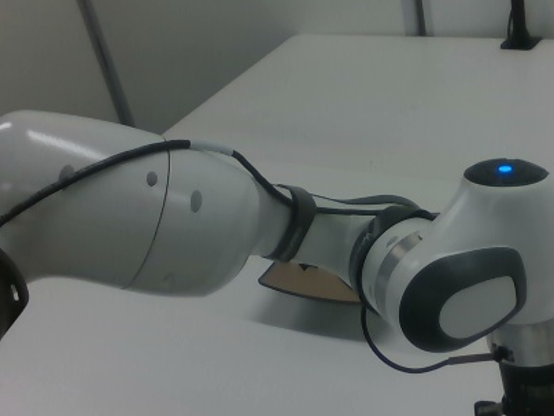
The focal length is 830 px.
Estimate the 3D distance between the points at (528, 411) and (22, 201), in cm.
51.2
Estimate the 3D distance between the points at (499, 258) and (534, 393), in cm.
16.4
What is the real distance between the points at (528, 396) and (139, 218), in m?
0.41
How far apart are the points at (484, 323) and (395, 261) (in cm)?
8.7
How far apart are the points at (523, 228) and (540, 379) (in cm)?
15.9
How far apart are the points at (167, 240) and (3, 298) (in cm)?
10.3
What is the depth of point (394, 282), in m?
0.67
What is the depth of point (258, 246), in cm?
69.0
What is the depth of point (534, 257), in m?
0.68
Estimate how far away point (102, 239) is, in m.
0.52
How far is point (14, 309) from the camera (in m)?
0.50
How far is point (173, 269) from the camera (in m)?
0.55
